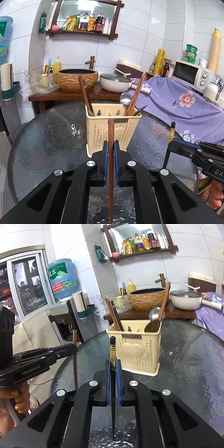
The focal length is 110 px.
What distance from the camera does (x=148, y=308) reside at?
0.80 metres

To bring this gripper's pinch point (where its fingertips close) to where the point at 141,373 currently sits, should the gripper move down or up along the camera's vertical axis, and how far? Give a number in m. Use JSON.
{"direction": "down", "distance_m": 0.084}

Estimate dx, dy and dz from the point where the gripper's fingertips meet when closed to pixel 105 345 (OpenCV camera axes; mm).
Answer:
(-33, 12, 396)

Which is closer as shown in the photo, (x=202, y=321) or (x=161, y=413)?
(x=161, y=413)

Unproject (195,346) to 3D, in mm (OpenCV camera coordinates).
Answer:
(341, 44, 334)

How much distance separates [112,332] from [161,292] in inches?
25.60

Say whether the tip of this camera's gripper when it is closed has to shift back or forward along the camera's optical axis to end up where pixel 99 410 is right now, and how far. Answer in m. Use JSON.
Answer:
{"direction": "forward", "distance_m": 0.106}

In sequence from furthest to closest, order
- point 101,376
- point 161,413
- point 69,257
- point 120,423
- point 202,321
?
point 69,257, point 202,321, point 120,423, point 101,376, point 161,413

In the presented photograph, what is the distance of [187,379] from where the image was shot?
0.24 m

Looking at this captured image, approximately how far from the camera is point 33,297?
33.46 inches

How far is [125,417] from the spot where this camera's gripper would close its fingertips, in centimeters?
18.6

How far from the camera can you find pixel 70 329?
0.98 m

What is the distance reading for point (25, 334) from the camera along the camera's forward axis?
0.75 m

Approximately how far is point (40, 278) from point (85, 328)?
774 millimetres

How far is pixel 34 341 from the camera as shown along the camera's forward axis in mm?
830

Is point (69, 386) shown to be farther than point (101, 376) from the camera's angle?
Yes

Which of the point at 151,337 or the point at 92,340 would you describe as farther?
the point at 92,340

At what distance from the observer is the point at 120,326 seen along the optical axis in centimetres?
32.7

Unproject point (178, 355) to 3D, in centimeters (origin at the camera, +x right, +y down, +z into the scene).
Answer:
(24.5, 7.2, 33.4)

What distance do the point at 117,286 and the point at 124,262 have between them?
1.017 feet

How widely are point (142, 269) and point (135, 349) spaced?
1070 mm

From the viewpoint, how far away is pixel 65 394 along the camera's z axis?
0.204 ft

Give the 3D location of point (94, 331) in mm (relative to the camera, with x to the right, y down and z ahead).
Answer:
(-194, -44, 1135)

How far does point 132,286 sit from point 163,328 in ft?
2.48

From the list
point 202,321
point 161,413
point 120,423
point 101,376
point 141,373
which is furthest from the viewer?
point 202,321

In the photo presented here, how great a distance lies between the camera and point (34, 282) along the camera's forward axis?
0.82m

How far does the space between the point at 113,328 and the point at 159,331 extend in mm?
138
